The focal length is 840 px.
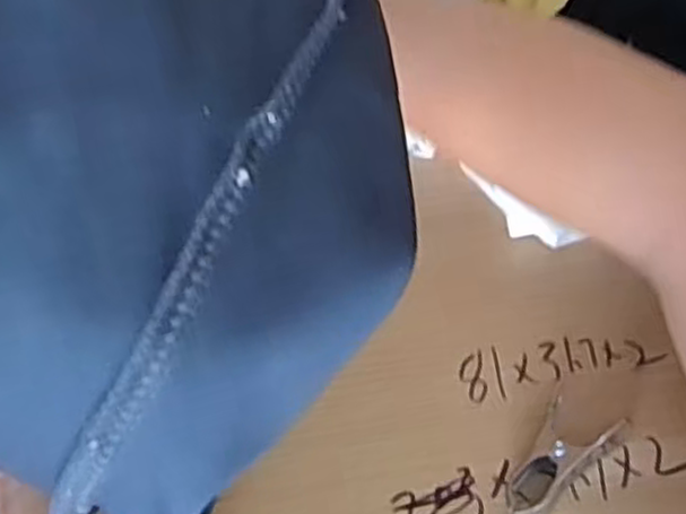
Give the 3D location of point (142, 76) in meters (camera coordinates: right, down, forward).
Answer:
(-0.025, -0.023, 0.109)

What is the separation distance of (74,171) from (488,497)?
21.2 cm

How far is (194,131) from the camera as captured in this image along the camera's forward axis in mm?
110

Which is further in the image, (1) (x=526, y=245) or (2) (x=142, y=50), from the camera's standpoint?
(1) (x=526, y=245)

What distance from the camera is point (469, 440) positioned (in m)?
0.295

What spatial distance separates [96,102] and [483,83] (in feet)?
0.652

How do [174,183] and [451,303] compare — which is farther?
[451,303]

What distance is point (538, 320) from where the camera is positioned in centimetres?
32.9

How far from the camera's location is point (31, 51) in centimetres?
10.4

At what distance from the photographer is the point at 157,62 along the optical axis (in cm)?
11.0

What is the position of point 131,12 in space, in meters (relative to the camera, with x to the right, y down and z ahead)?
(-0.027, -0.031, 0.110)

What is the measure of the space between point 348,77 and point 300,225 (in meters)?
0.025

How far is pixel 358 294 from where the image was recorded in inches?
4.44

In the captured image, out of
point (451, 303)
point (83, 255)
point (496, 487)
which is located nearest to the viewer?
point (83, 255)

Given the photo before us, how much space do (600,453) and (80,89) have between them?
0.755 feet

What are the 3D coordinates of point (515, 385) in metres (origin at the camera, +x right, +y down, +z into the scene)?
(0.065, 0.048, 0.309)

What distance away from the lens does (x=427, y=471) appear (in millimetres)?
289

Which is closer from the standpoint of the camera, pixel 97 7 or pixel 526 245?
pixel 97 7

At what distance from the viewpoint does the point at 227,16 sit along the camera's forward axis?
0.117 meters

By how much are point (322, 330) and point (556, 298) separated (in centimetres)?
24.0

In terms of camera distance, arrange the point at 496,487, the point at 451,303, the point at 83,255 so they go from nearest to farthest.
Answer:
the point at 83,255
the point at 496,487
the point at 451,303

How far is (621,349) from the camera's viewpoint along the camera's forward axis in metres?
0.310

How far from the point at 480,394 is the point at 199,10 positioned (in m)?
0.222
